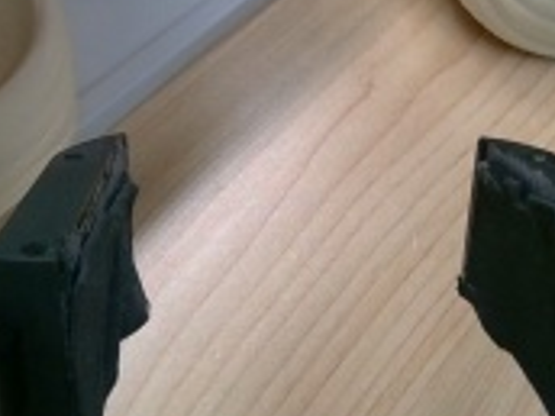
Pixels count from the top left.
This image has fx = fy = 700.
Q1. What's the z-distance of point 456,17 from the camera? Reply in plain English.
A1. The z-distance from the camera to point 456,17 is 295 mm.

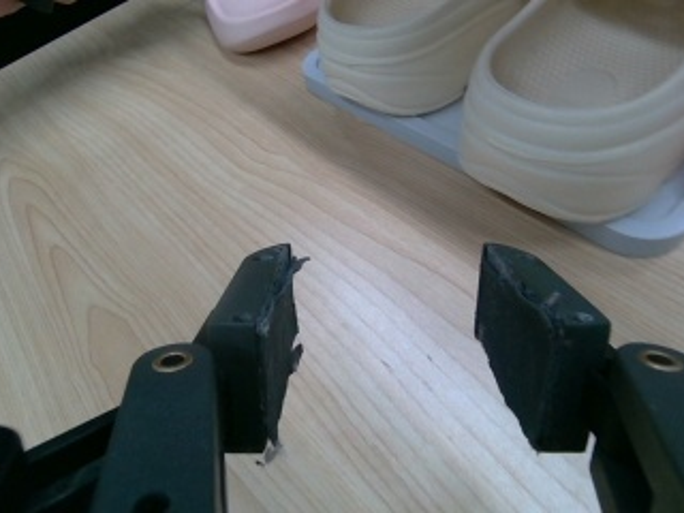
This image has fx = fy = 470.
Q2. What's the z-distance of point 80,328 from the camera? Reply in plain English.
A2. The z-distance from the camera to point 80,328 is 228 mm.

